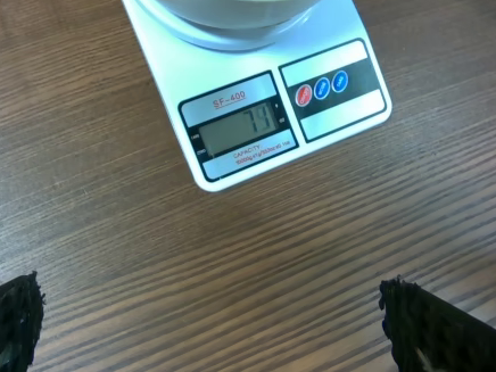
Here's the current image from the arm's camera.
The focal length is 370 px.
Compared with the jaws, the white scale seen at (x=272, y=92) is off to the right.
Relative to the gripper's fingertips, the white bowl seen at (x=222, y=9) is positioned 1 millimetre to the right, 63 millimetres up and 121 millimetres forward.
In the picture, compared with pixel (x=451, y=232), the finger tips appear lower.
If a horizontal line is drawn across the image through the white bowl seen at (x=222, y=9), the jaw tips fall below it.
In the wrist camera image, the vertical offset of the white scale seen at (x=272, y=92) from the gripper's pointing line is 9 millimetres up.
